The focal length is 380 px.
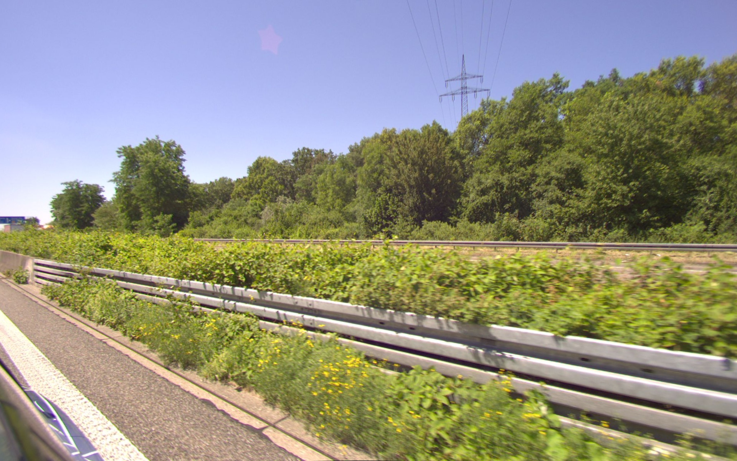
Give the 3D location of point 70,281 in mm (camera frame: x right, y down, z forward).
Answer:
(-7011, 1205, 9181)

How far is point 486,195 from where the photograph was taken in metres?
27.2

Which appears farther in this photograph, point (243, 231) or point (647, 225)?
point (243, 231)

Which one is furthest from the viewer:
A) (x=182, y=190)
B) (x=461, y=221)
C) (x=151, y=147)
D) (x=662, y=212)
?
(x=151, y=147)

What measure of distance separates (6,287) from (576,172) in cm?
2739

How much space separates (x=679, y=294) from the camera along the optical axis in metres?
2.95

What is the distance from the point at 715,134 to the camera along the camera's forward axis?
3547cm

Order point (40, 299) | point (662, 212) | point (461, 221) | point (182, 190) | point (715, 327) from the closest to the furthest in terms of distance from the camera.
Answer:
point (715, 327), point (40, 299), point (662, 212), point (461, 221), point (182, 190)

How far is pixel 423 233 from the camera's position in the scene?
2854 cm

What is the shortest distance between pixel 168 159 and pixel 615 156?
7458cm

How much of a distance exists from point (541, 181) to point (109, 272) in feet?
83.7

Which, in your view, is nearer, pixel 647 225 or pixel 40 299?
pixel 40 299

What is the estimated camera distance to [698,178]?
20612 millimetres

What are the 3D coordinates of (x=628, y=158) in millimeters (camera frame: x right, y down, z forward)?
(13751, -3561, 19816)

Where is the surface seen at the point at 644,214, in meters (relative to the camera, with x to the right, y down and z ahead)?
(14.39, -0.70, 19.59)

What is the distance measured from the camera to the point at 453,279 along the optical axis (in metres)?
3.76

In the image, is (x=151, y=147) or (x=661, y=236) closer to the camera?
(x=661, y=236)

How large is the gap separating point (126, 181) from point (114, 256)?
68.7m

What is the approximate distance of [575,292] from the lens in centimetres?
311

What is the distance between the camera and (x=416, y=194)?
2992 centimetres

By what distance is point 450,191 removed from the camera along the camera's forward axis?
3000 centimetres

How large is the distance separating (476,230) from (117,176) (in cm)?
6954

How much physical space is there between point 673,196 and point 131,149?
252 ft
